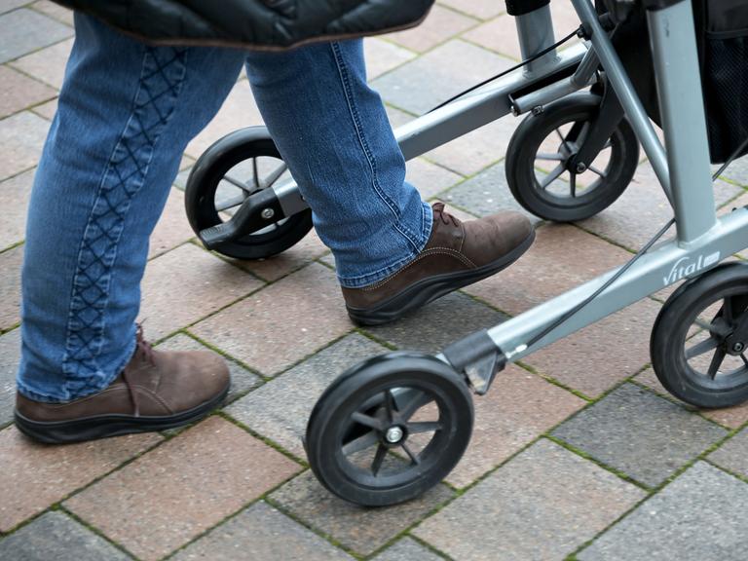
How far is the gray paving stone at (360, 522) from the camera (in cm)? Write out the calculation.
Opposite edges: (269, 495), (435, 510)
True size ≈ 30.4 cm
Apparent size = √((435 − 269)² + (510 − 495)²) = 167 px
Focal length ≈ 1220 px
Depth = focal length × true size ÷ apparent size = 1220 × 30.4 ÷ 167 = 222.1 cm
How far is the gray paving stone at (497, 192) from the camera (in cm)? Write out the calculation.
Opposite edges: (499, 161), (539, 222)
True size ≈ 19.0 cm
Apparent size = √((539 − 499)² + (222 − 161)²) = 73 px
Depth = focal length × true size ÷ apparent size = 1220 × 19.0 ÷ 73 = 317.5 cm
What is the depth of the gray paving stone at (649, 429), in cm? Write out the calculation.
Opposite edges: (552, 434), (725, 431)
True size ≈ 33.8 cm
Apparent size = √((725 − 552)² + (434 − 431)²) = 173 px
Depth = focal length × true size ÷ apparent size = 1220 × 33.8 ÷ 173 = 238.4 cm
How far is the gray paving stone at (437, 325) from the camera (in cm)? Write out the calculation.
Opposite edges: (368, 331), (506, 316)
True size ≈ 31.1 cm
Apparent size = √((506 − 368)² + (331 − 316)²) = 139 px
Depth = focal length × true size ÷ apparent size = 1220 × 31.1 ÷ 139 = 273.0 cm
